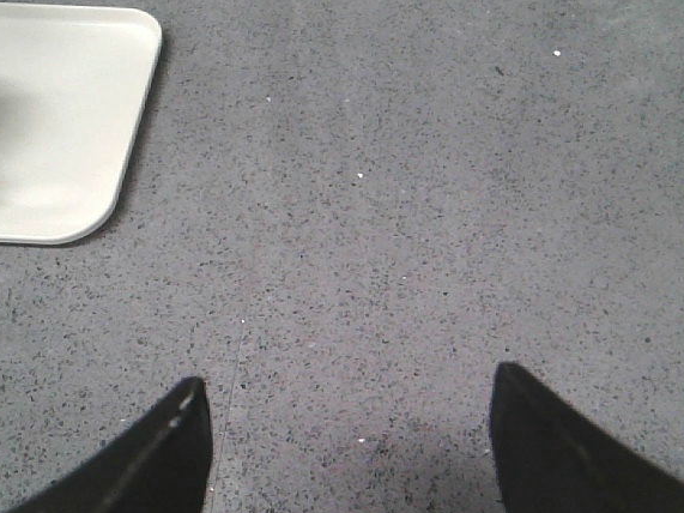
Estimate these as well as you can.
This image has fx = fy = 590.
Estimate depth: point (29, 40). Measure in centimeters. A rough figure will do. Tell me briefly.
Along the camera's viewing axis, point (29, 40) is 47 centimeters out.
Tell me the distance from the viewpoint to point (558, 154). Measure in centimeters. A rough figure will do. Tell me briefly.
The range from the camera to point (558, 154) is 42 centimeters.
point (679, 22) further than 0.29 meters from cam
yes
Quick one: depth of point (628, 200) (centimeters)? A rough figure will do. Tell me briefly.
The range from the camera to point (628, 200) is 40 centimeters.
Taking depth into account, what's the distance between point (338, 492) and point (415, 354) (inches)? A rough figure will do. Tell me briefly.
Point (338, 492) and point (415, 354) sit about 3 inches from each other.
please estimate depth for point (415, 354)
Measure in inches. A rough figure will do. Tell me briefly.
Point (415, 354) appears at a camera distance of 13 inches.
